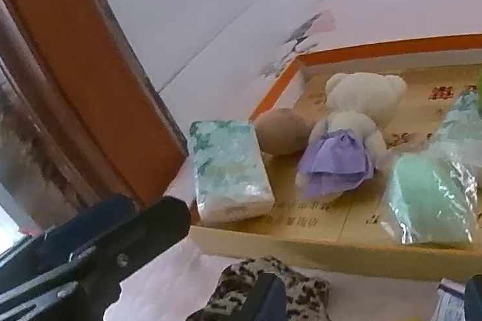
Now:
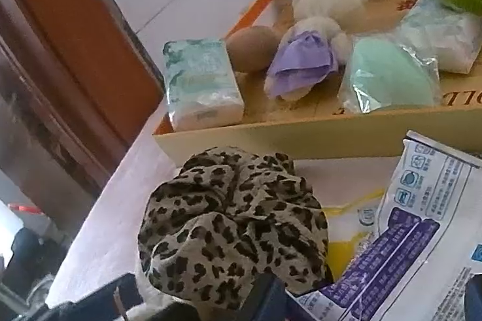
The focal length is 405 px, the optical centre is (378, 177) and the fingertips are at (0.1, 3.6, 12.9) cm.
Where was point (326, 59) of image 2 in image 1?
[361, 165]
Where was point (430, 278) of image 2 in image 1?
out of view
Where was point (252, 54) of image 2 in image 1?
[280, 138]
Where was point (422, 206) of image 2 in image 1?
out of view
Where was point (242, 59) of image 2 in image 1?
[270, 142]
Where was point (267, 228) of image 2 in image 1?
out of view
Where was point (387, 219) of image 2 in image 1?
out of view
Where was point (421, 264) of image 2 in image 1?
out of view
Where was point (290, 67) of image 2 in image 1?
[323, 169]
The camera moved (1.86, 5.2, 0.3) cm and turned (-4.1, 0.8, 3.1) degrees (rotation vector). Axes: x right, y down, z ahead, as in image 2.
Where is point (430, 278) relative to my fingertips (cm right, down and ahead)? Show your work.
In image 1: out of view, so can't triangulate
Estimated depth ≈ 14.0 cm
Right of the camera = (x - centre x) · depth / focal length = (430 - 378) · 14.0 / 405 = 1.8 cm
Down from the camera = (y - centre y) · depth / focal length = (278 - 177) · 14.0 / 405 = 3.5 cm
From the fingertips = (right, down, depth) - fingertips = (1.8, 3.5, 14.0) - (0.1, 3.6, 12.9) = (1.7, -0.1, 1.1) cm
Between the fingers? maybe
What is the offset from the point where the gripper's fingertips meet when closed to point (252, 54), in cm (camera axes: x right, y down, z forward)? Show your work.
In image 1: (280, 138)
Lens distortion: too large to triangulate
Estimated depth ≈ 30.5 cm
Right of the camera ≈ -10.2 cm
Down from the camera ≈ -9.9 cm
From the fingertips = (right, down, depth) - fingertips = (-10.2, -9.9, 30.5) - (0.1, 3.6, 12.9) = (-10.3, -13.5, 17.6) cm
Between the fingers? no
